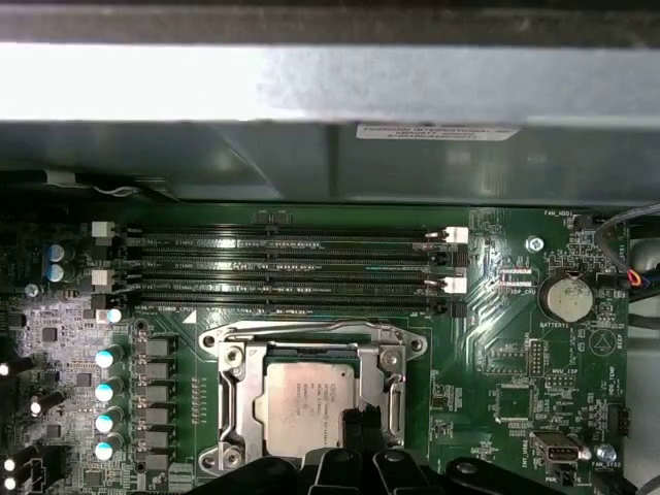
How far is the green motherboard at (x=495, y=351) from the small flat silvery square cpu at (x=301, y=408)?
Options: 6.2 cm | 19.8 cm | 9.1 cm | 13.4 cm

9.1 cm

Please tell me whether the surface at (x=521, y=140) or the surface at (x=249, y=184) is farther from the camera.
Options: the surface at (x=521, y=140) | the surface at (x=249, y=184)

the surface at (x=249, y=184)

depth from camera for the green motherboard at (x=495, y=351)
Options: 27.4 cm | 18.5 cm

18.5 cm

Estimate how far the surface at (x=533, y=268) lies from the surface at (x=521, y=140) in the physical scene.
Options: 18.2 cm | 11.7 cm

11.7 cm

